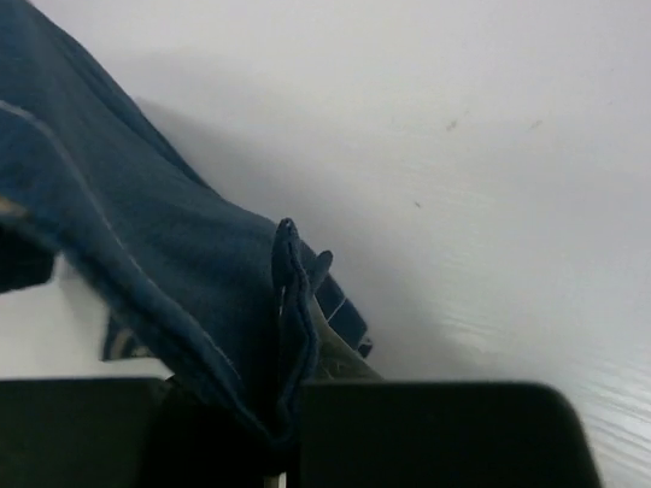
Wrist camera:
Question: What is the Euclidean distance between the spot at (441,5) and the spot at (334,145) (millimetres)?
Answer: Estimated: 105 millimetres.

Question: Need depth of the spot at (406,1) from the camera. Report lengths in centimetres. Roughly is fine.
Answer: I'd say 29 centimetres.

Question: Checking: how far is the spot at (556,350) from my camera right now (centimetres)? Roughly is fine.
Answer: About 20 centimetres.

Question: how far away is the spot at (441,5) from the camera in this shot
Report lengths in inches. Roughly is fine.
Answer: The depth is 11 inches.

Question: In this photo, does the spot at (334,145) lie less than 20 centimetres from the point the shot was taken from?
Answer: no

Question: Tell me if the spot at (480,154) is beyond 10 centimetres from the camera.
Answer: yes

